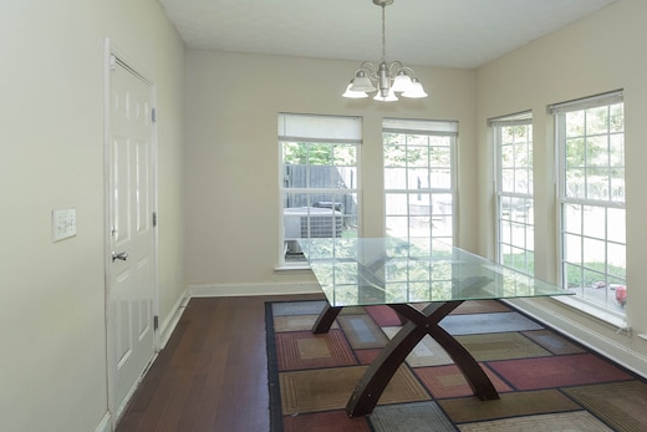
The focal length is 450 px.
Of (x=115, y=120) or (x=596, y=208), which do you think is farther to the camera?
(x=596, y=208)

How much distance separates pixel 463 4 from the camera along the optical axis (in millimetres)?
3280

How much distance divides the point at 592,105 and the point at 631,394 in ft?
7.02

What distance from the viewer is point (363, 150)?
5009 millimetres

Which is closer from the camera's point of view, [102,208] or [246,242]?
[102,208]

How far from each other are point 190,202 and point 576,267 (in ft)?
12.2

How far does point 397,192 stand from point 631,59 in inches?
106

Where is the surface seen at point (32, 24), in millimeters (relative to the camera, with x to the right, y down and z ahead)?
(-986, -653, 1590)

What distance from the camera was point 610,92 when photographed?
10.4 feet

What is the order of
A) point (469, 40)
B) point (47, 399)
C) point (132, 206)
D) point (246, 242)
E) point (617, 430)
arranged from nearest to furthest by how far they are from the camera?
point (47, 399) → point (617, 430) → point (132, 206) → point (469, 40) → point (246, 242)

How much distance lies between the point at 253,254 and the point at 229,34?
7.25 feet

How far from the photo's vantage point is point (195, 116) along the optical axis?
470cm

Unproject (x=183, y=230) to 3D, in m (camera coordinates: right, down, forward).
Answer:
(-1.41, 0.15, 4.64)

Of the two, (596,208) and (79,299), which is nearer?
(79,299)

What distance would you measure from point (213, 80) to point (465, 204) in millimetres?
3158

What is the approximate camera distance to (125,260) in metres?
2.69

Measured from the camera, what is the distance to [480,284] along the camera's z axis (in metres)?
2.36

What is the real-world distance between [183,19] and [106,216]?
220 centimetres

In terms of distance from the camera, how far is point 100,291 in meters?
2.26

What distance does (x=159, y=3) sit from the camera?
3437mm

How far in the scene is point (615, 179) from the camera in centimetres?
325

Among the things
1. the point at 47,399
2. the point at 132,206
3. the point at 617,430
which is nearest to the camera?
the point at 47,399

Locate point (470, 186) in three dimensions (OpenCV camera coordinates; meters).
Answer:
(1.77, -0.36, 5.24)
